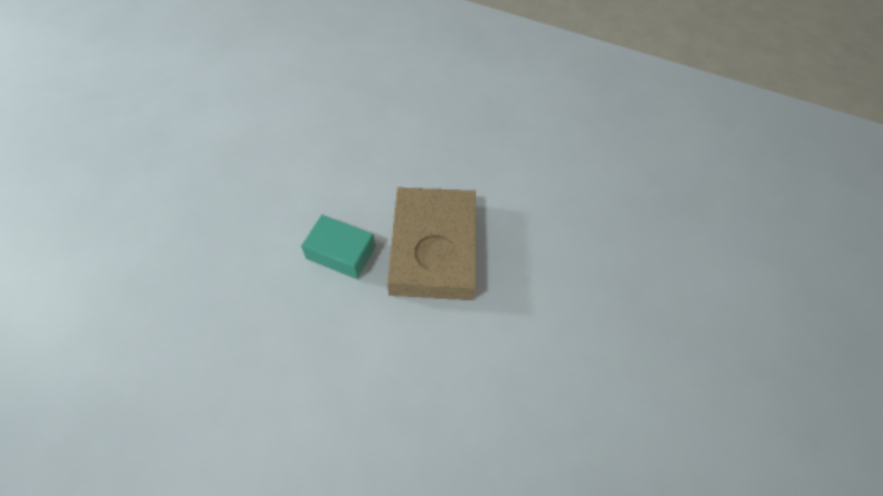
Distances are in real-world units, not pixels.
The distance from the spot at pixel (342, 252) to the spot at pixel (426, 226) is 5.6cm.
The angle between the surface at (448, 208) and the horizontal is 0 degrees.
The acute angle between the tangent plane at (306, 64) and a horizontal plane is 0 degrees.
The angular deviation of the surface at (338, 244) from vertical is 90 degrees.
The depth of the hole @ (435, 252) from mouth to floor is 0.3cm.
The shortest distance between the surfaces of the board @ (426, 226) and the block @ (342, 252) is 1.2cm.
